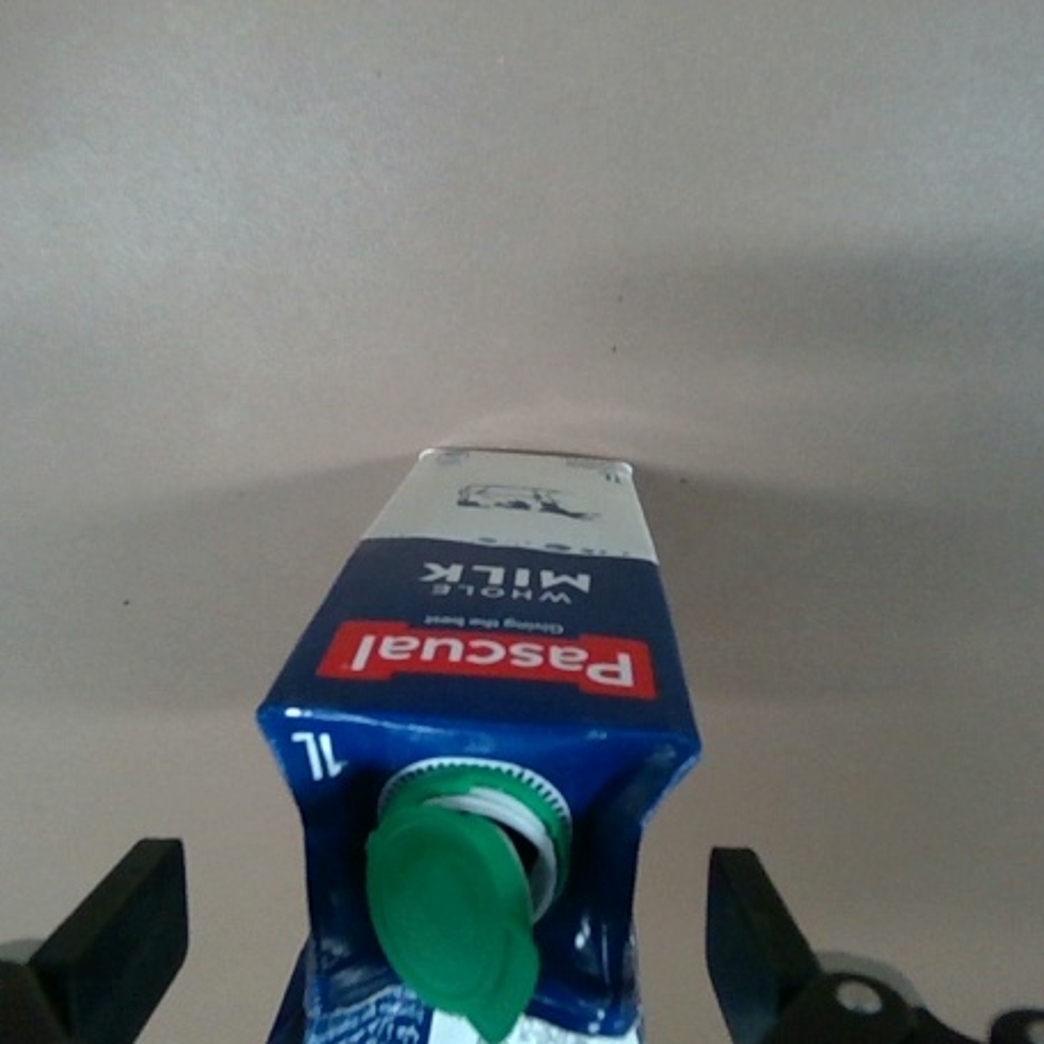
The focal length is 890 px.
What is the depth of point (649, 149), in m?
0.283
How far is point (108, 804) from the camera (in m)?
0.374
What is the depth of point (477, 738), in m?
0.135
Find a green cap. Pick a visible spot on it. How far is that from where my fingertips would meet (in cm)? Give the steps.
Where the fingertips would meet: pixel (448, 894), depth ≈ 16.4 cm
Green cap: pixel (443, 871), depth ≈ 12.5 cm
Ahead = object depth − fingertip depth = 12.5 − 16.4 = -3.9 cm
Right of the fingertips ≈ 0.2 cm
Down from the fingertips ≈ -1.8 cm
Distance = √(ahead² + right² + down²) = √((-3.9)² + 0.2² + (-1.8)²) = 4.3 cm
